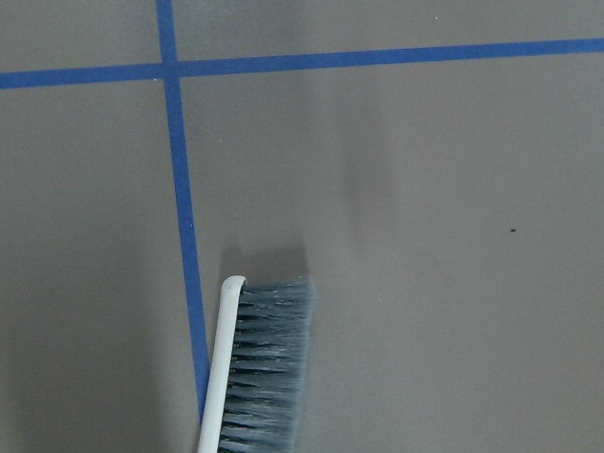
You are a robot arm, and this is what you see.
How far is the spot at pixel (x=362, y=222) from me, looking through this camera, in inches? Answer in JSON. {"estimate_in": 12.1}
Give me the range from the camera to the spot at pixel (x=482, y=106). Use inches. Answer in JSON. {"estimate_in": 12.5}
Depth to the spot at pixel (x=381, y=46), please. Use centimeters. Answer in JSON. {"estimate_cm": 30.7}
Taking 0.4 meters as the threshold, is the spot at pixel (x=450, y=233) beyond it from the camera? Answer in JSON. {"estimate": false}
